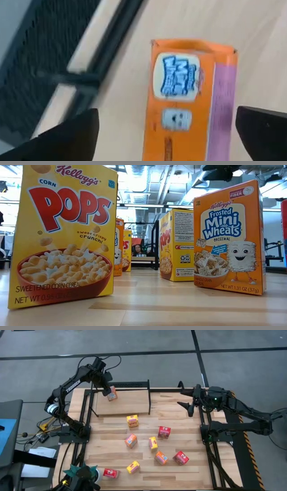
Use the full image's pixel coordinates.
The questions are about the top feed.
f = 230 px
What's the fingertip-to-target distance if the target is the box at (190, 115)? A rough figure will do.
1 cm.
